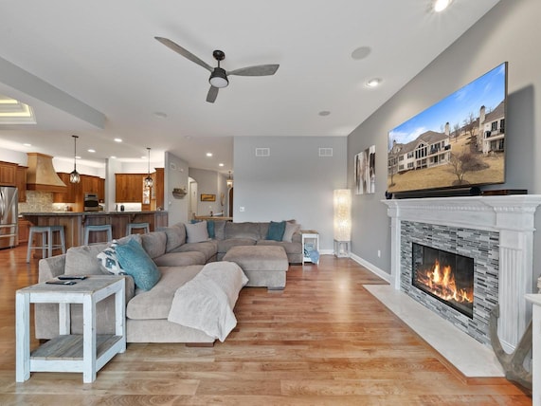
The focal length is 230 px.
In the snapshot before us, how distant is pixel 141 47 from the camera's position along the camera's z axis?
2.57 m

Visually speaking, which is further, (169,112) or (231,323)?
(169,112)

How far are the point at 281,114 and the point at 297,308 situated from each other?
134 inches

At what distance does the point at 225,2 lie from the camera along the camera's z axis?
2.01 metres

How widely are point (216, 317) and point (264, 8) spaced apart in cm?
274

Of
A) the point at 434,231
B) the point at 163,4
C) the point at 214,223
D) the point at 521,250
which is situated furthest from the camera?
the point at 214,223

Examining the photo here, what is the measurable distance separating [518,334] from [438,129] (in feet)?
6.28

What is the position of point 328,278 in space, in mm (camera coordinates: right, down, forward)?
(985, 1285, 3914)

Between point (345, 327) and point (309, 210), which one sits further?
point (309, 210)

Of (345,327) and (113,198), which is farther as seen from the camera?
(113,198)

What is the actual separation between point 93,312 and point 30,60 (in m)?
3.33

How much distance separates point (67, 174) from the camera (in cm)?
885

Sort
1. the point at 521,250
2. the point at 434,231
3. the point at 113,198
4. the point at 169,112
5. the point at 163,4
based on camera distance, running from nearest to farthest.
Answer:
the point at 521,250 → the point at 163,4 → the point at 434,231 → the point at 169,112 → the point at 113,198

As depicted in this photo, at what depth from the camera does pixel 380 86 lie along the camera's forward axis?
3355 millimetres

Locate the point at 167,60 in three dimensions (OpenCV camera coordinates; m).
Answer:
(-1.24, -1.71, 2.78)

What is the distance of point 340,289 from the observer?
133 inches

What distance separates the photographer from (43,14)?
7.11ft

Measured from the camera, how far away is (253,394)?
1.53 meters

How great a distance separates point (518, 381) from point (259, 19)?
3514 millimetres

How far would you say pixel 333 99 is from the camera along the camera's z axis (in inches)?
148

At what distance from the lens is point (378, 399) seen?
148cm

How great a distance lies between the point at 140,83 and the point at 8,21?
50.1 inches

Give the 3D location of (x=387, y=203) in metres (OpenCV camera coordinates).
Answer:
(1.73, 0.01, 3.38)
